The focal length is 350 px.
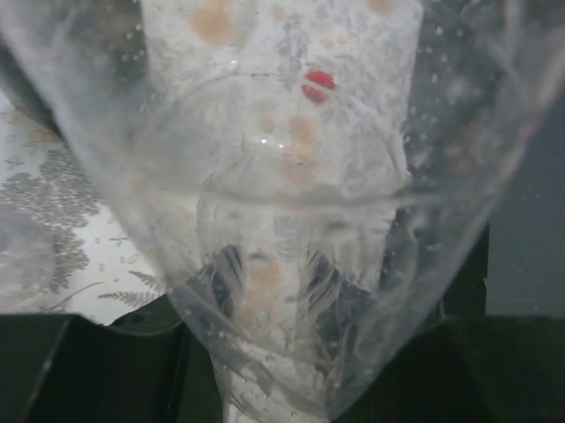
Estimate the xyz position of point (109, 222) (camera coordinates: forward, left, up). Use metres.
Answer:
(0.275, 0.132, -0.006)

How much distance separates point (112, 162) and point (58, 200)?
0.164 feet

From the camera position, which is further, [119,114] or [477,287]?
[477,287]

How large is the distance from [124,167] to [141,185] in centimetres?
2.1

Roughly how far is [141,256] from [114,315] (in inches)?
1.92

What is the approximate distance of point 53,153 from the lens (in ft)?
0.902

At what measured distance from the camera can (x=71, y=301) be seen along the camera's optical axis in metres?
0.254

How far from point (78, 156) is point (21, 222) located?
0.216 ft

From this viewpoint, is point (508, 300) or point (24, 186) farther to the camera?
point (508, 300)

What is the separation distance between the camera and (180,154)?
0.966ft

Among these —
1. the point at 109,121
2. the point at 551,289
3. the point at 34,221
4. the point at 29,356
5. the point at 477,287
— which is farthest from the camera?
the point at 551,289

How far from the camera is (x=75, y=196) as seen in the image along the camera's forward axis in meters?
0.272

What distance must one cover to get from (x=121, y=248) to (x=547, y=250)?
0.470 meters

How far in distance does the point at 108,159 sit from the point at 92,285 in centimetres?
10.3

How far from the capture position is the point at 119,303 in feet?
0.862

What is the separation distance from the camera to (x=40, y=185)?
26.7cm

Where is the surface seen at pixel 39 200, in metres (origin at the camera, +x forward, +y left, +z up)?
(0.264, 0.182, 0.011)

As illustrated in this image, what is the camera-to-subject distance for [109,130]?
0.288m

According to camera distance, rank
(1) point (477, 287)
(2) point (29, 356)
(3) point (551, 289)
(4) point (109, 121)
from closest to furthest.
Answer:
(2) point (29, 356) → (4) point (109, 121) → (1) point (477, 287) → (3) point (551, 289)

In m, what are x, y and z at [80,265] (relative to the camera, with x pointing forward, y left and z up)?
(0.261, 0.148, -0.039)

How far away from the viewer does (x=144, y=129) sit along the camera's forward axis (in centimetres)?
29.6

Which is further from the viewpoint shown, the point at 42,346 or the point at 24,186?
the point at 24,186

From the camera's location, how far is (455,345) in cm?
3.6
